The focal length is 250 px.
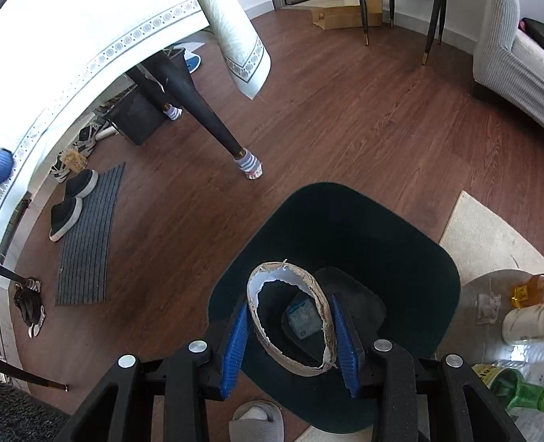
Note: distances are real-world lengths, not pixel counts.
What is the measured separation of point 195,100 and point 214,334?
1.504ft

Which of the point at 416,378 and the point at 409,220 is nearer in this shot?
the point at 416,378

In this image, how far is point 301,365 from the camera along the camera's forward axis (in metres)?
0.109

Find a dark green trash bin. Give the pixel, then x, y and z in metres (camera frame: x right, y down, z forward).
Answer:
(410, 270), at (0.178, 0.062, 0.275)

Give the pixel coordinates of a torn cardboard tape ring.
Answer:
[290,317]

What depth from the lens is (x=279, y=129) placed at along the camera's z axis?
0.727 metres

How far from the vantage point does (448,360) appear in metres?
0.055

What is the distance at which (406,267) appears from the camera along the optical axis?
283 millimetres

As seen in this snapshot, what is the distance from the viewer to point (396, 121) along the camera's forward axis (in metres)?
0.646

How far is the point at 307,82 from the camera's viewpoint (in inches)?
32.26

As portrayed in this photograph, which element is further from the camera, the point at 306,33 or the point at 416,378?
the point at 306,33

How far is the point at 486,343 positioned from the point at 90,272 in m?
1.085

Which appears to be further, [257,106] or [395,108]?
[257,106]

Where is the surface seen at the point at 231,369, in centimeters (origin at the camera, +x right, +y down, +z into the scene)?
(-1.5, 5.1, 7.3)

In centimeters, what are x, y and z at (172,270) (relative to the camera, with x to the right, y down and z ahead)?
(-26.4, 12.6, 60.2)

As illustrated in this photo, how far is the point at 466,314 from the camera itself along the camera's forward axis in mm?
283

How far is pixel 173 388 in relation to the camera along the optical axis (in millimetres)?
53

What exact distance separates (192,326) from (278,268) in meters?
0.504

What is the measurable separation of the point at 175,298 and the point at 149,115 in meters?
0.736
